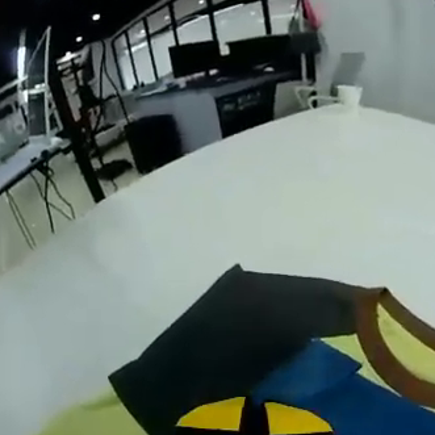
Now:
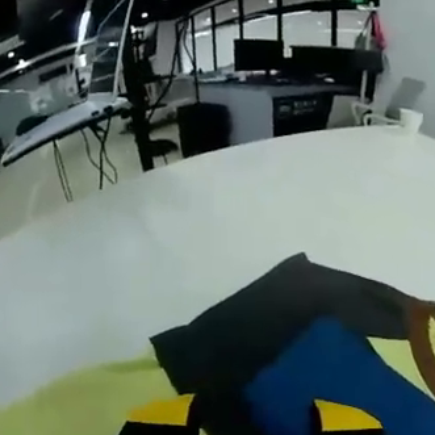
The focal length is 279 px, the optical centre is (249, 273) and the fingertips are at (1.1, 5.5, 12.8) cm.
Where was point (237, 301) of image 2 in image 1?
[180, 327]
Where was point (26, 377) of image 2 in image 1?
[21, 427]
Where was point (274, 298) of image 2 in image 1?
[215, 318]
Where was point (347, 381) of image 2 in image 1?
[295, 387]
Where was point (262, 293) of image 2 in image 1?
[203, 315]
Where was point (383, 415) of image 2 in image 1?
[333, 416]
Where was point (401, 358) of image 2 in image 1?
[350, 353]
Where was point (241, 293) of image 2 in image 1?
[183, 318]
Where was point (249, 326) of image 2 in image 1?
[193, 349]
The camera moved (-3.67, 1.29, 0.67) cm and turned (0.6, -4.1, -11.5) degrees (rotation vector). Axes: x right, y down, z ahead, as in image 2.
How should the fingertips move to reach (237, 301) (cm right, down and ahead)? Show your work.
Same point in image 1: (180, 327)
Lens distortion: small
Corrected for the turn = (180, 327) rotated by (-0.6, 4.1, 11.5) degrees = (191, 316)
Shift in x = 191 - 237 = -46 px
Pixels from centre = 191 - 249 = -58 px
Depth = (focal length × move right - pixels from centre × move ahead) / shift = (279 × (-3.67) - (-58) × 0.67) / (-46) = (-1023.93 - (-38.86)) / (-46) = -985.07 / (-46) = 21.4 cm
Right of the camera = (x - centre x) × depth / focal length = (237 - 249) × 21.4 / 279 = -0.9 cm
Down from the camera = (y - centre y) × depth / focal length = (301 - 273) × 21.4 / 279 = 2.1 cm
From the fingertips = (right, down, depth) - fingertips = (-0.9, 2.1, 21.4) - (1.1, 5.5, 12.8) = (-2.0, -3.4, 8.6) cm
Is that point where the fingertips would close? no
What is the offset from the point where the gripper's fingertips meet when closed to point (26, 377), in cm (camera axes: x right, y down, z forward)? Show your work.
Same point in image 1: (21, 427)
Lens distortion: too large to triangulate
Depth by eye ≈ 16.5 cm
Right of the camera ≈ -18.7 cm
Down from the camera ≈ 8.7 cm
From the fingertips = (right, down, depth) - fingertips = (-18.7, 8.7, 16.5) - (1.1, 5.5, 12.8) = (-19.8, 3.2, 3.7) cm
Is that point where the fingertips would close? no
